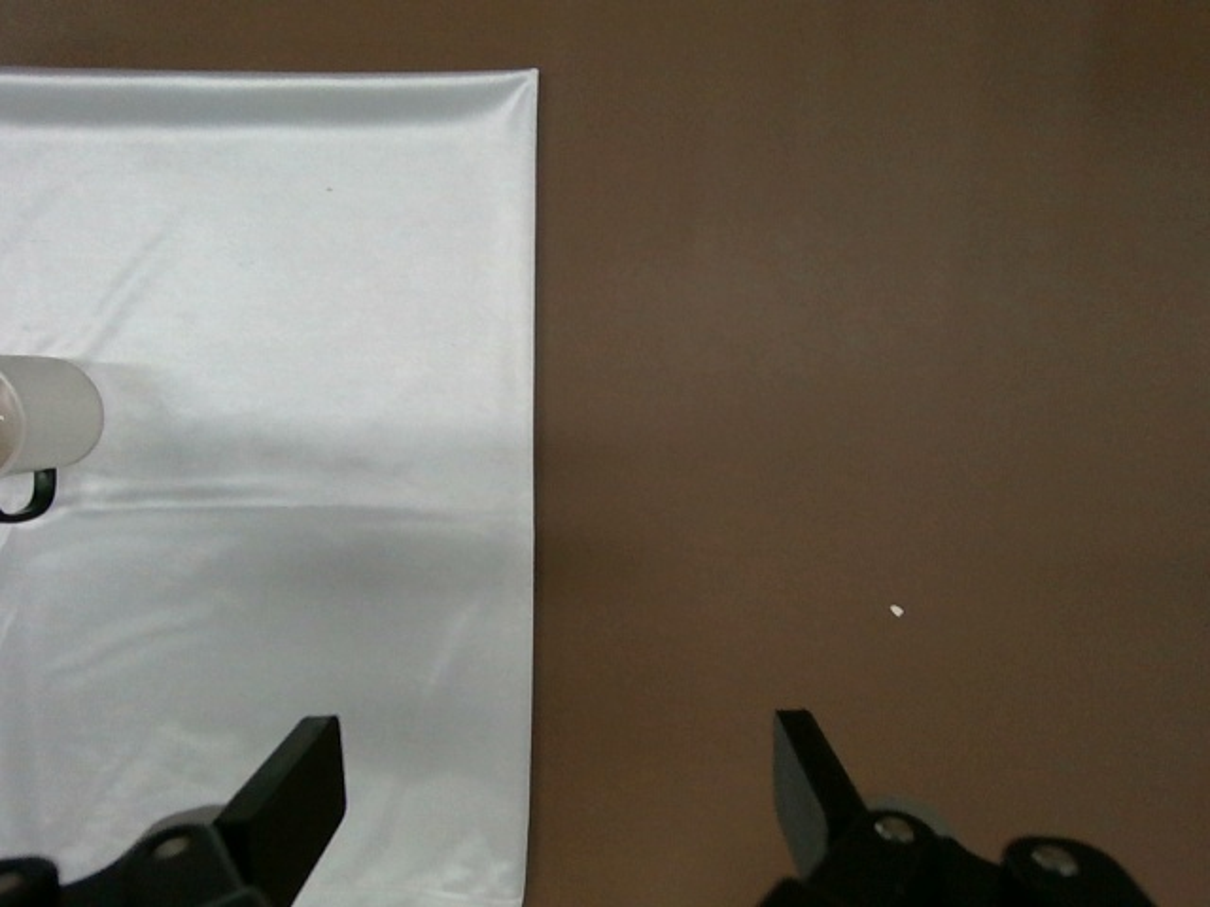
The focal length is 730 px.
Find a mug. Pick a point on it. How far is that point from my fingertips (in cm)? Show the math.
Where the fingertips would meet: pixel (561, 722), depth ≈ 16.4 cm
Mug: pixel (50, 410), depth ≈ 51.6 cm
Ahead = object depth - fingertip depth = 51.6 - 16.4 = 35.2 cm
Right of the fingertips ≈ -38.8 cm
Down from the fingertips ≈ -9.2 cm
Distance = √(ahead² + right² + down²) = √(35.2² + (-38.8)² + (-9.2)²) = 53.2 cm
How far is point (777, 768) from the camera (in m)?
0.148
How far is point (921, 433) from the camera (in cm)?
56.8
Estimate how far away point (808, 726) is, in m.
0.139
